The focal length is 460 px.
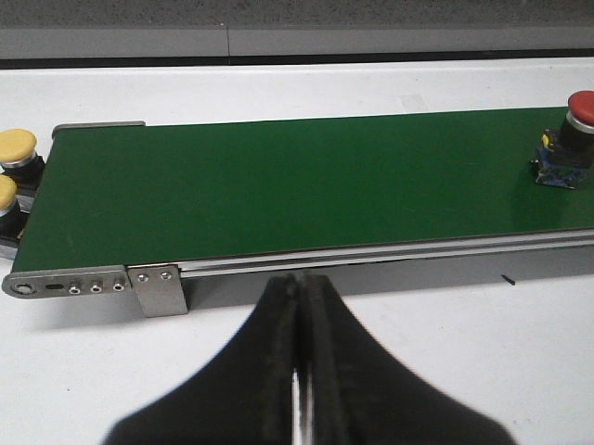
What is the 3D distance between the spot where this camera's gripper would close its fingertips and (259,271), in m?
0.229

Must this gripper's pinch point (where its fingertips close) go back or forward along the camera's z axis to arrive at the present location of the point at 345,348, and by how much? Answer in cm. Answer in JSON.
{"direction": "back", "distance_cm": 4.0}

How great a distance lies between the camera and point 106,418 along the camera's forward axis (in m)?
0.319

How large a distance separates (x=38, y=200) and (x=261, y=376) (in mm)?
344

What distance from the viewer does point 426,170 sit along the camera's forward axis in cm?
39.4

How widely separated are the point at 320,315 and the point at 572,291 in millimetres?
400

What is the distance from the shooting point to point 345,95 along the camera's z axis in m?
0.581

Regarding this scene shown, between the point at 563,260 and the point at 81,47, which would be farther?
the point at 81,47

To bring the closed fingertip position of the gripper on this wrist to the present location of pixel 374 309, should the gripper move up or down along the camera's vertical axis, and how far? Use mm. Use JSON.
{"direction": "down", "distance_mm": 55}

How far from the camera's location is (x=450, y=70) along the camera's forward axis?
2.058 ft

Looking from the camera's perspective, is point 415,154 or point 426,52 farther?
point 426,52

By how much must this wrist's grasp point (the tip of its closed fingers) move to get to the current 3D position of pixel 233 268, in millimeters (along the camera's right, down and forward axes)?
(-46, 14, 216)

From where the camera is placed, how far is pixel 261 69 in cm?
60.6

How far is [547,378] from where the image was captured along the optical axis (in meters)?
0.353

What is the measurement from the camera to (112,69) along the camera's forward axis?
1.914 feet

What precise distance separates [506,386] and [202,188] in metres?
0.278

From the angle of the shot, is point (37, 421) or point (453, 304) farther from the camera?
point (453, 304)

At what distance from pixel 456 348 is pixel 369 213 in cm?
12.7

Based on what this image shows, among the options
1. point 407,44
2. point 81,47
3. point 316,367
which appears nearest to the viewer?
point 316,367

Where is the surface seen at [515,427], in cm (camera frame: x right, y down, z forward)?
(15.5, 16.0, 32.9)

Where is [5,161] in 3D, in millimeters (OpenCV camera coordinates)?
(-236, -34, 373)

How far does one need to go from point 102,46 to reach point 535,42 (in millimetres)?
574

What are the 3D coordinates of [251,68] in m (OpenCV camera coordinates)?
(-0.060, -0.179, 0.606)

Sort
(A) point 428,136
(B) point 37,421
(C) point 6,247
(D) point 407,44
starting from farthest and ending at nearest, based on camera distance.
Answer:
(D) point 407,44, (A) point 428,136, (C) point 6,247, (B) point 37,421

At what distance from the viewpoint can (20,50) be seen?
565 millimetres

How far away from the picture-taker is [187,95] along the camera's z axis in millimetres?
559

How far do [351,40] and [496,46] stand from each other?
0.672 ft
